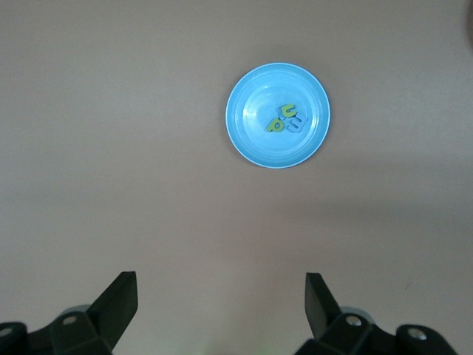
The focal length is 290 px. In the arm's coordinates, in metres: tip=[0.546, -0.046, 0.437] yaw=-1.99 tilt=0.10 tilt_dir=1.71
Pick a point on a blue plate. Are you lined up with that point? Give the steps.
Blue plate: at (247, 144)
Going straight down, the gripper lands at: (252, 180)
Offset right in the picture ≈ -0.008 m
Offset up in the picture ≈ 0.074 m
Picture right, in the arm's axes = (cos(yaw), sin(yaw)) = (cos(-1.99), sin(-1.99)) = (-0.407, -0.913)
Picture up, in the arm's axes = (-sin(yaw), cos(yaw)) = (0.913, -0.407)
Move = offset right × picture right + offset up × picture up = -0.008 × (-0.407, -0.913) + 0.074 × (0.913, -0.407) = (0.071, -0.023) m
Goal = tip + move = (0.546, -0.046) + (0.071, -0.023) = (0.617, -0.069) m
Length of the move = √(0.071² + (-0.023)²) = 0.075 m
Lined up (within 0.02 m)? 0.075 ≥ 0.02, so no
